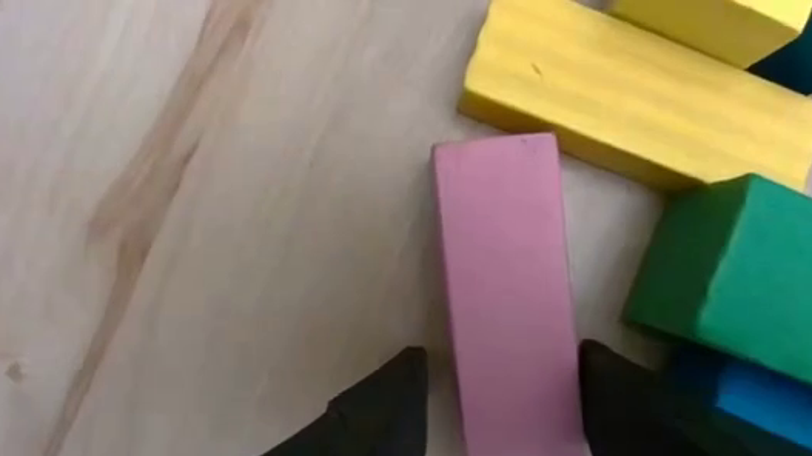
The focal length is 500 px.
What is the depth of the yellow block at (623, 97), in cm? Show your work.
Actual size ≈ 7.0 cm
Opposite edges: (477, 41), (809, 169)
Size in the image = √((809 - 477)² + (169 - 41)²) = 356 px
Distance from the camera = focal length × actual size / size in the image = 500 × 7.0 / 356 = 9.8 cm
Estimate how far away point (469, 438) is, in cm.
9.7
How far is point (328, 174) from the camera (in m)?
0.11
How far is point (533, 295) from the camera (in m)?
0.10
